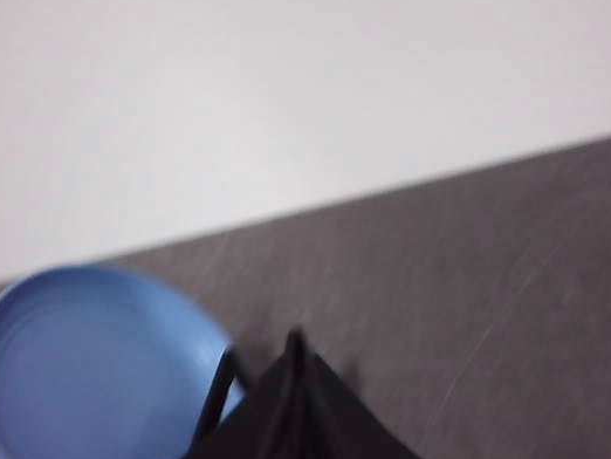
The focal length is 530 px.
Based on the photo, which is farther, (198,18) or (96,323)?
(198,18)

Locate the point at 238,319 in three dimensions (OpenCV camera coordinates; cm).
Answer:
(-7.1, 9.5, 55.6)

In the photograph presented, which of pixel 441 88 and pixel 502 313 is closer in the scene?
pixel 502 313

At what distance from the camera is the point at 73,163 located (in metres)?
0.796

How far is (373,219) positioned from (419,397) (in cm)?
31.9

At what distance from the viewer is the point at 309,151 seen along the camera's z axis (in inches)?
29.51

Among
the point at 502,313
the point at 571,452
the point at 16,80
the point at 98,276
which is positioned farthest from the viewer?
the point at 16,80

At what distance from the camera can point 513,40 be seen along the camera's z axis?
656 millimetres

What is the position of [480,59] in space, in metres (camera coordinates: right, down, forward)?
(0.217, -0.212, 0.670)

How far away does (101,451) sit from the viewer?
0.315 meters

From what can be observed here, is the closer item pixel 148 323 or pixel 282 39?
pixel 148 323

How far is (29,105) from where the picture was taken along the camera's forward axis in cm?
76.0

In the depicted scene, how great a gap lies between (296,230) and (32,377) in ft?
1.455

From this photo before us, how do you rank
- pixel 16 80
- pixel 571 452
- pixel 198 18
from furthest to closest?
pixel 16 80 > pixel 198 18 > pixel 571 452

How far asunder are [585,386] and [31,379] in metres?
0.349

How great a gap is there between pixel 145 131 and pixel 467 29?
45.1 centimetres

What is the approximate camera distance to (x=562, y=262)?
0.477 meters

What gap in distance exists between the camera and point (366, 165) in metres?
0.749

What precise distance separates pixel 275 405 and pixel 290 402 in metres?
0.014

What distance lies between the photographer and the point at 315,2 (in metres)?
0.659

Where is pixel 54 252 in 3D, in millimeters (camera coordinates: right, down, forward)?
(-419, 38, 875)

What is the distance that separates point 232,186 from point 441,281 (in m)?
0.386

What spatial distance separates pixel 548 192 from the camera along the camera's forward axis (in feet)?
1.973
